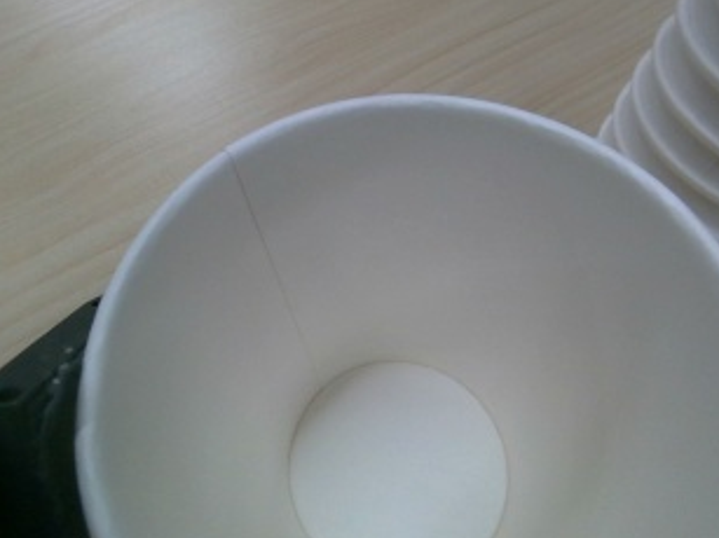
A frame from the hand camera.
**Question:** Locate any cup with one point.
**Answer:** <434, 342>

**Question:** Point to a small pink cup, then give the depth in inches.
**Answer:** Small pink cup not found

